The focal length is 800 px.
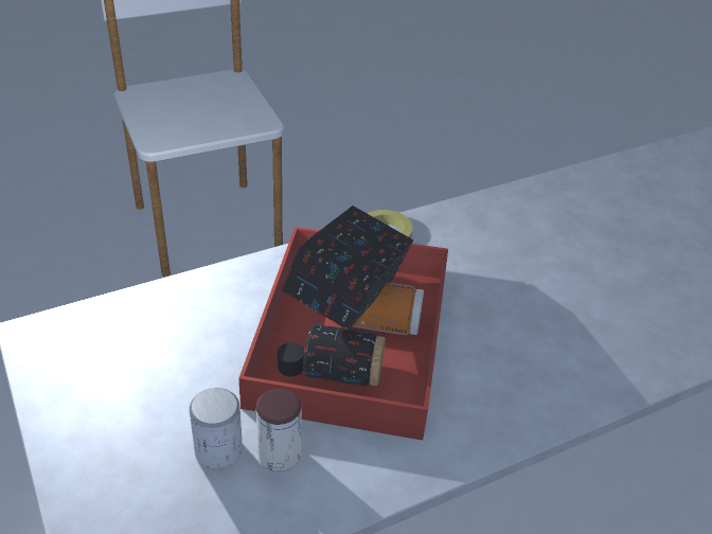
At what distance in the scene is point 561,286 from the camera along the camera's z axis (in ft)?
5.19

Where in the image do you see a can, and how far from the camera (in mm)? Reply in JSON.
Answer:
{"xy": [216, 428], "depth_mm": 1149}

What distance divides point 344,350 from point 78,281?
1463mm

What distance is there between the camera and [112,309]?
1.47 m

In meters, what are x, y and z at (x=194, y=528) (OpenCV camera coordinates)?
(-0.231, 0.374, 1.140)

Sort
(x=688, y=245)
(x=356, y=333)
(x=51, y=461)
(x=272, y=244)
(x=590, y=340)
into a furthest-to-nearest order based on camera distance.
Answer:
1. (x=272, y=244)
2. (x=688, y=245)
3. (x=590, y=340)
4. (x=356, y=333)
5. (x=51, y=461)

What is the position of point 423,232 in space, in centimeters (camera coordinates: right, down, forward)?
(14.1, -7.2, 168.9)

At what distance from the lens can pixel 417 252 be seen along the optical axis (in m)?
1.54

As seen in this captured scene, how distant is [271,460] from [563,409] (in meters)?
0.50

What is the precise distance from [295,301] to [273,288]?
0.303 feet

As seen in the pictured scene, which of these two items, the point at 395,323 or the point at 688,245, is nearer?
the point at 395,323

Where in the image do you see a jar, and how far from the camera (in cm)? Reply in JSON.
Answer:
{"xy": [343, 355], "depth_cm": 130.1}

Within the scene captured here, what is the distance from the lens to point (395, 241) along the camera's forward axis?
141.4 cm

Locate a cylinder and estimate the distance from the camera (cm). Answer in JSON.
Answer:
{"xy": [290, 359], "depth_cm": 134.2}

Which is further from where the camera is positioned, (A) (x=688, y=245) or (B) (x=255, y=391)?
(A) (x=688, y=245)

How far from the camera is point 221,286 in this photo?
1529 mm

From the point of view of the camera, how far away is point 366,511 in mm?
1178

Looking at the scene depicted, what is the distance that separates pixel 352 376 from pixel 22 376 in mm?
556

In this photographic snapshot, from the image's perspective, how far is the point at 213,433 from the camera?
3.791 ft

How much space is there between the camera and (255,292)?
1.52 m
